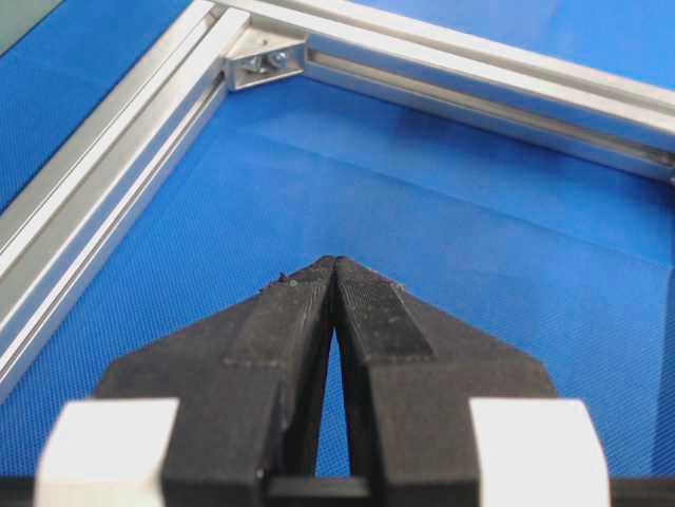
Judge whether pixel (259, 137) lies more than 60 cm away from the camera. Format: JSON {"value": false}
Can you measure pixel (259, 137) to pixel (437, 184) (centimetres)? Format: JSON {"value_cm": 8.2}
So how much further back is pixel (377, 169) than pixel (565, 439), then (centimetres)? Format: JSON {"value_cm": 23.1}
